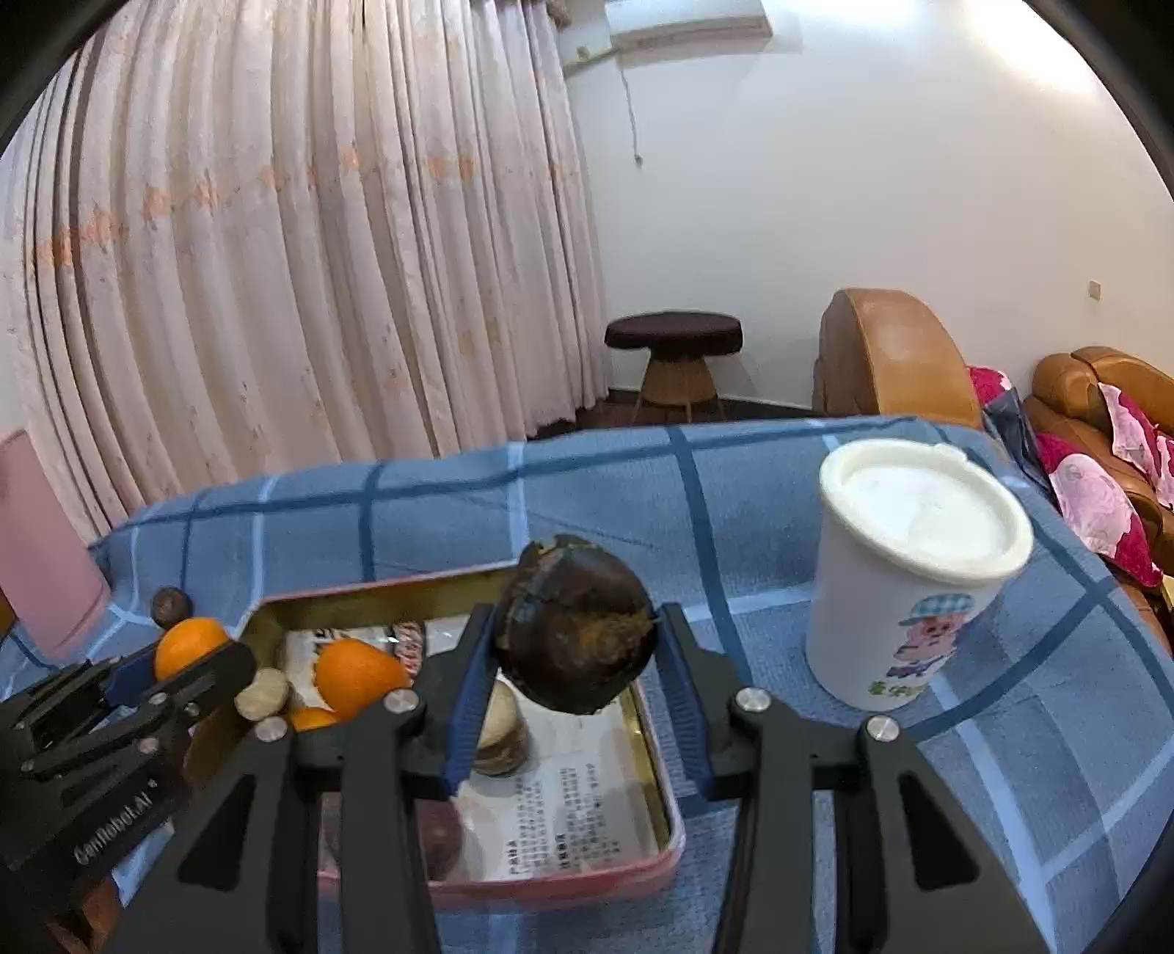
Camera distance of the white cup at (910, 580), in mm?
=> Estimated at 114 mm.
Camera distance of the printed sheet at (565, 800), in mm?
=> Estimated at 148 mm.
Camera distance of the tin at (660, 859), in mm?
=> Estimated at 91 mm.
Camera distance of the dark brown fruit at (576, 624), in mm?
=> Estimated at 99 mm.
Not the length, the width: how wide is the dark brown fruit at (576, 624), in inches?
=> Approximately 1.5 in.
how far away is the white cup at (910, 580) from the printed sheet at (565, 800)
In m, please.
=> Straight line: 0.149 m.
